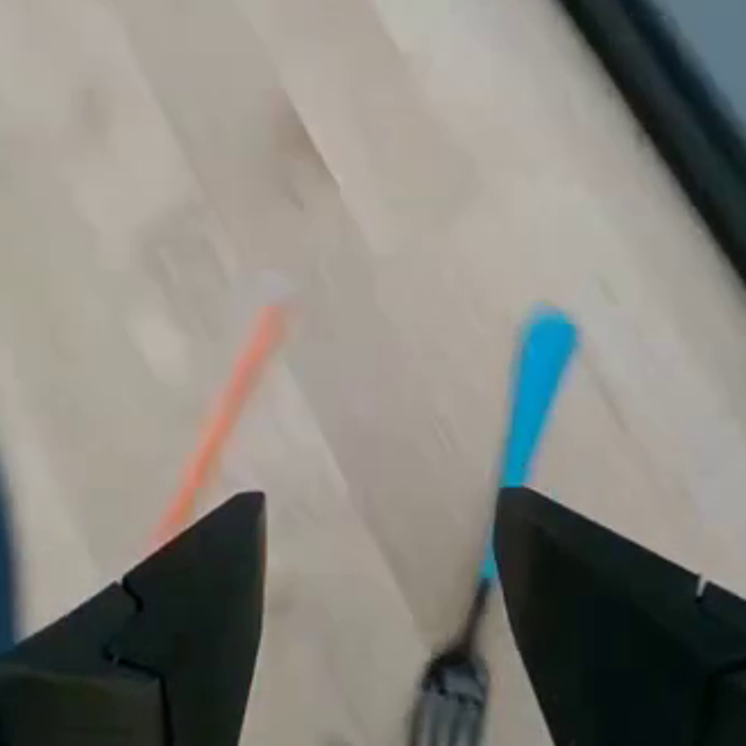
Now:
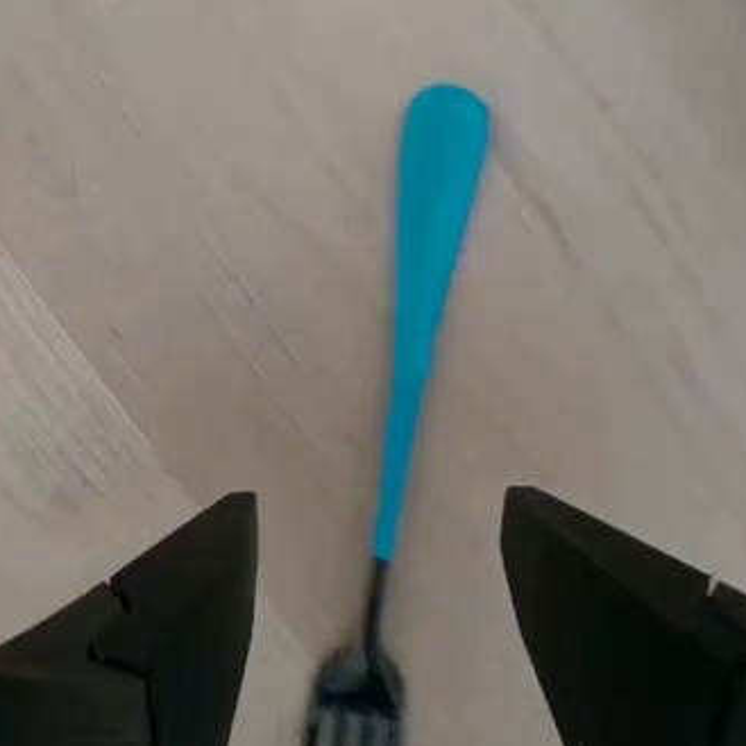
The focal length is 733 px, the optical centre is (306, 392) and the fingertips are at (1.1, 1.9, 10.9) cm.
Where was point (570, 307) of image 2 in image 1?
[618, 451]
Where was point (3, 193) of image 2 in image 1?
[294, 336]
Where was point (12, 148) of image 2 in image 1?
[303, 311]
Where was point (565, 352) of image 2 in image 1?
[613, 478]
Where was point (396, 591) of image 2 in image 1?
[492, 606]
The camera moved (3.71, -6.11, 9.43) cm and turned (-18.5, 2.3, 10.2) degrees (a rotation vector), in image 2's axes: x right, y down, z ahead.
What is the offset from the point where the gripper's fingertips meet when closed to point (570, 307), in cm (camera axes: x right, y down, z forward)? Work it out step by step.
Match in image 1: (618, 451)
Lens distortion: small
Without the rotation = (618, 451) rotated by (18.5, -2.3, -10.2) degrees = (579, 157)
Shift in y = 157 − 307 = -150 px
Pixels from centre = 157 − 392 = -235 px
Depth = (focal length × move down − pixels from centre × move ahead) ÷ shift = (733 × (-6.11) − (-235) × 9.43) ÷ (-150) = (-4478.63 − (-2216.05)) ÷ (-150) = -2262.58 ÷ (-150) = 15.1 cm
Right of the camera = (x − centre x) × depth ÷ focal length = (570 − 306) × 15.1 ÷ 733 = 5.4 cm
Down from the camera = (y − centre y) × depth ÷ focal length = (307 − 392) × 15.1 ÷ 733 = -1.8 cm
From the fingertips = (right, down, depth) − fingertips = (5.4, -1.8, 15.1) − (1.1, 1.9, 10.9) = (4.3, -3.7, 4.2) cm
Between the fingers? no
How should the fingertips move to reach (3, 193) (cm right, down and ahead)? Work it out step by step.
Match in image 1: (294, 336)
Lens distortion: small
Without the rotation = (294, 336) rotated by (18.5, -2.3, -10.2) degrees = (229, 90)
Shift in x = 229 − 3 = 226 px
Pixels from centre = 229 − 306 = -77 px
Depth = (focal length × move right − pixels from centre × move ahead) ÷ shift = (733 × 3.71 − (-77) × 9.43) ÷ 226 = (2719.43 − (-726.11)) ÷ 226 = 3445.54 ÷ 226 = 15.2 cm
Right of the camera = (x − centre x) × depth ÷ focal length = (3 − 306) × 15.2 ÷ 733 = -6.3 cm
Down from the camera = (y − centre y) × depth ÷ focal length = (193 − 392) × 15.2 ÷ 733 = -4.1 cm
From the fingertips = (right, down, depth) − fingertips = (-6.3, -4.1, 15.2) − (1.1, 1.9, 10.9) = (-7.4, -6.0, 4.3) cm
Between the fingers? no
